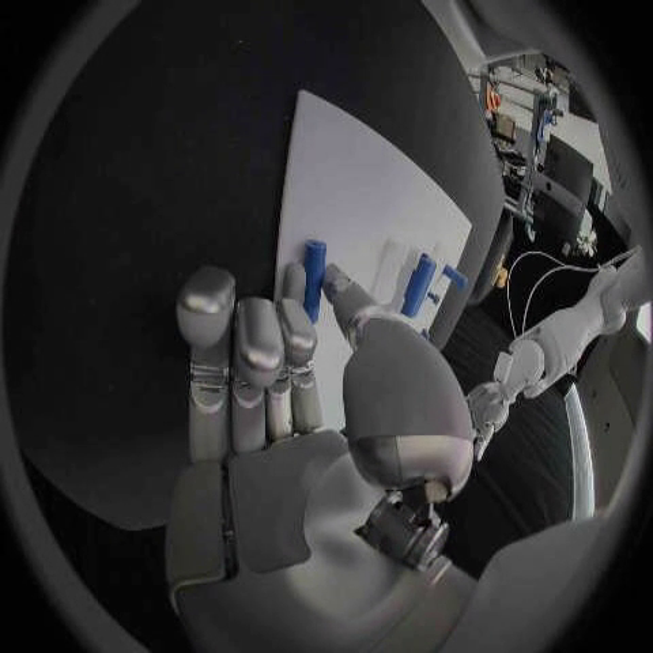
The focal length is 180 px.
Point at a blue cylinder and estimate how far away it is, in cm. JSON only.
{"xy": [422, 275], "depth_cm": 17.7}
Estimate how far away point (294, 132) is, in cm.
7.9
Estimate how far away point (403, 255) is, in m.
0.185
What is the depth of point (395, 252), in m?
0.176
